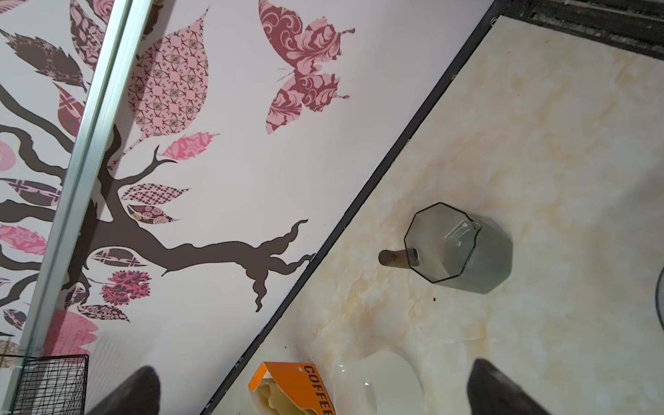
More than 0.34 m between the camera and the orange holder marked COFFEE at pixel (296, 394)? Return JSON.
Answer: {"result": true}
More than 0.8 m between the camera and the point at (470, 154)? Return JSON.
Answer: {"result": false}
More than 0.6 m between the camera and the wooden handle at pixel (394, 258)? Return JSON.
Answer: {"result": false}
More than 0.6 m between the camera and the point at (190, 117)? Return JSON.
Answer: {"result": false}
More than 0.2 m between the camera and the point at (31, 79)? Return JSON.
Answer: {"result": true}
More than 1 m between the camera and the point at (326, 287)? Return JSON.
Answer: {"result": false}
